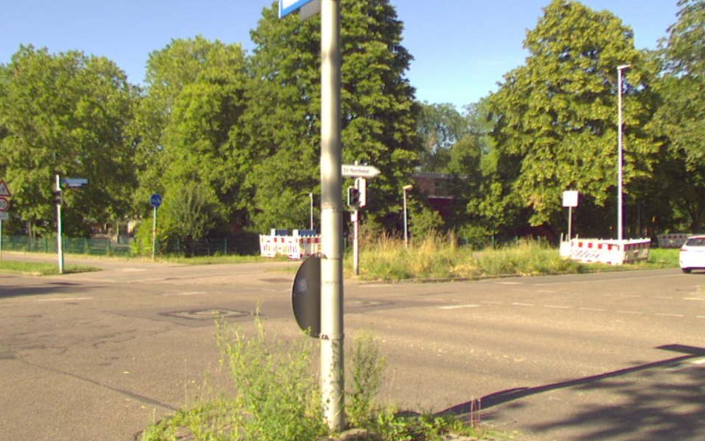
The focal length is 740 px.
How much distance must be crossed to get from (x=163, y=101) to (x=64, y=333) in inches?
2193

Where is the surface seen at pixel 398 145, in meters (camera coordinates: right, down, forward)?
(2.67, -4.37, 44.76)

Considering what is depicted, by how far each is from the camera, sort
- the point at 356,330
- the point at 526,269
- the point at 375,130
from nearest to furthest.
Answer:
the point at 356,330 → the point at 526,269 → the point at 375,130

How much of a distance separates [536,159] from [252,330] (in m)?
45.1

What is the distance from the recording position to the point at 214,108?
45.8m

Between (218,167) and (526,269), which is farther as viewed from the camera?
(218,167)

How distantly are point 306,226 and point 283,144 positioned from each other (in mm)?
12968

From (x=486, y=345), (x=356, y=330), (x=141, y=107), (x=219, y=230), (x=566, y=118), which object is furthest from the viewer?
(x=141, y=107)

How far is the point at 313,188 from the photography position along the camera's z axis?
157 ft

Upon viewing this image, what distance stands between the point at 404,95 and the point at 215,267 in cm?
2375

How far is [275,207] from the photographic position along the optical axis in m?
39.2

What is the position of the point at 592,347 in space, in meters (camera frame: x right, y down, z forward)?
(3.11, 1.61, 9.91)

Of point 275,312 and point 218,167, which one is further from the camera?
point 218,167

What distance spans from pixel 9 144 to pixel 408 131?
24.3 metres

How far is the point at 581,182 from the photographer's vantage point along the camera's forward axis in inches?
2033

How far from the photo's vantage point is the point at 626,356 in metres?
9.26

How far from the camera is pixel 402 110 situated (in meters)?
44.9

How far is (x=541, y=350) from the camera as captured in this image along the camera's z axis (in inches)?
376

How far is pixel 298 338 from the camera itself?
10.4 metres

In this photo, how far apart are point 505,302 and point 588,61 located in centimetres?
4516

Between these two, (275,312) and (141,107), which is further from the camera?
(141,107)

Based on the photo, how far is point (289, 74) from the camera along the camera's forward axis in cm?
4467

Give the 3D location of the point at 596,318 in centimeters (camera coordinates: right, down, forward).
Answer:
(441, 173, 1383)
